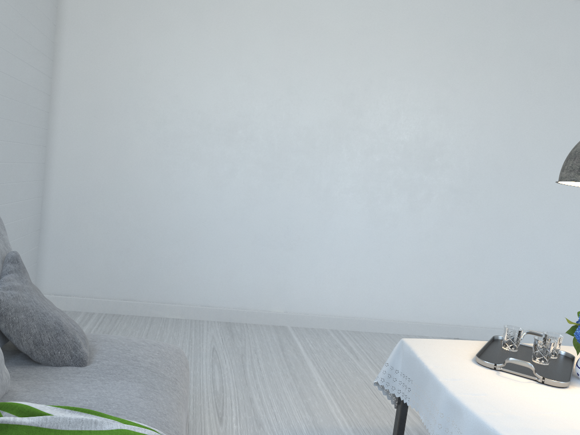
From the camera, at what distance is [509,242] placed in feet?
17.7

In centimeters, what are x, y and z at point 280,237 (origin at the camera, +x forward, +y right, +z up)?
(494, -9, -20)

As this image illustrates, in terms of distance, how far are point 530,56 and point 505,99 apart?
1.64 ft

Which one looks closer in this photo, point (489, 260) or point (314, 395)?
point (314, 395)

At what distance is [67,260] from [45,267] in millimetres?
201

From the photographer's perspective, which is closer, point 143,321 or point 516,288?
point 143,321

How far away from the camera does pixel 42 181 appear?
448 cm

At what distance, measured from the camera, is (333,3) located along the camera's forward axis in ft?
15.8

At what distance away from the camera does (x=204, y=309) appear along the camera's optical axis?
484 centimetres

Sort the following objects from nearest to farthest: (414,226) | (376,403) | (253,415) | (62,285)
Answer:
(253,415) → (376,403) → (62,285) → (414,226)

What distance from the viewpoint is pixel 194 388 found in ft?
10.9

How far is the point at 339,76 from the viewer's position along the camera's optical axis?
4882 millimetres

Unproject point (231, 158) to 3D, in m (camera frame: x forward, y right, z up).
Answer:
(4.78, -0.55, 0.56)

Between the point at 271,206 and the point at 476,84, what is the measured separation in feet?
7.91

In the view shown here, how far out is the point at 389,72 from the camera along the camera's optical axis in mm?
4967

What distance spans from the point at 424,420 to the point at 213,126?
132 inches

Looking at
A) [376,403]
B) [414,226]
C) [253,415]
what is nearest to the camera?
[253,415]

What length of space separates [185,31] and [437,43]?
2431 millimetres

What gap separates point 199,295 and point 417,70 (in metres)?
3.06

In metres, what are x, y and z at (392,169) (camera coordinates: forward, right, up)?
(5.07, 1.02, 0.48)

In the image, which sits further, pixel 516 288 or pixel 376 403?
pixel 516 288

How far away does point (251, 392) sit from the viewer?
11.1ft

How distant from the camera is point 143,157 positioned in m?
4.63
